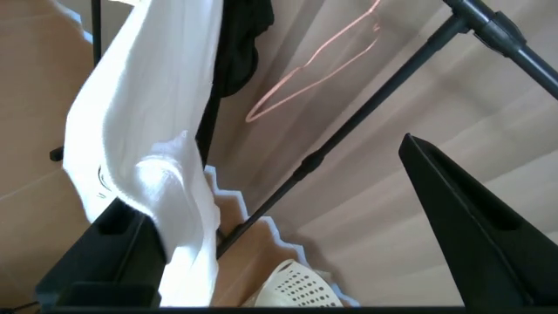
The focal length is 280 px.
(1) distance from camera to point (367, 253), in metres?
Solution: about 1.113 m
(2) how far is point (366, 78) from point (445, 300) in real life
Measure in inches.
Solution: about 33.0 in
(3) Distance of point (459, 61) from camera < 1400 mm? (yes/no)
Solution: yes
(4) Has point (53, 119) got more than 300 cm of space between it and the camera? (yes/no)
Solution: no
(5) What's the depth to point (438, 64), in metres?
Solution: about 0.671 m
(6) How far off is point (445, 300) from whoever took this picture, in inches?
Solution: about 39.0 in
